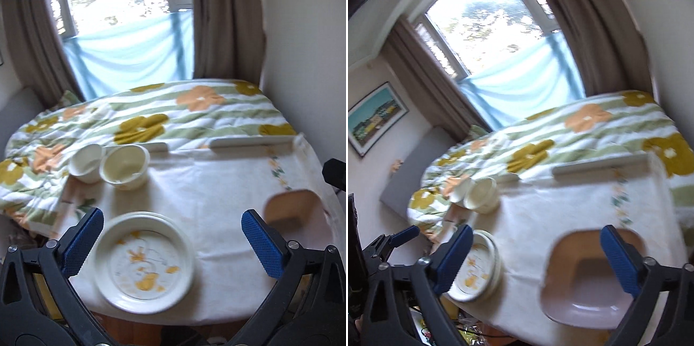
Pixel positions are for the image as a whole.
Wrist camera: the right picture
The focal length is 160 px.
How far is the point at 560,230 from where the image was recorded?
0.311 meters

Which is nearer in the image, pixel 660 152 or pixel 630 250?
pixel 630 250

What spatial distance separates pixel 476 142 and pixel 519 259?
53.70 inches

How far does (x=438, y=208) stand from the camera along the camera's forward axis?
1008 millimetres

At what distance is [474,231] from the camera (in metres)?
0.371

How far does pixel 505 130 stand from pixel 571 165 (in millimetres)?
964

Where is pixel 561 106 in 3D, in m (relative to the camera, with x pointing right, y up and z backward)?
(0.285, 0.484, -1.084)

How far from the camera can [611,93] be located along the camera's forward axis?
3.058ft

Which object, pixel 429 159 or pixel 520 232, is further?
pixel 429 159

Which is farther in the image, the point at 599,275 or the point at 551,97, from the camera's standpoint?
the point at 551,97

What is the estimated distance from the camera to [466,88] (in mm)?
1508

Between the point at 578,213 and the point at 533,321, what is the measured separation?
0.235 meters

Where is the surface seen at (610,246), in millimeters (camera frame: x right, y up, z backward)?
(56, -47, -84)

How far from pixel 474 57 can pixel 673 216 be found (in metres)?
1.806

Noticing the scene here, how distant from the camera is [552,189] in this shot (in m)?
0.396

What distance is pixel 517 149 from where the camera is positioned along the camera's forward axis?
101.6cm

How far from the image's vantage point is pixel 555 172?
1.353 ft
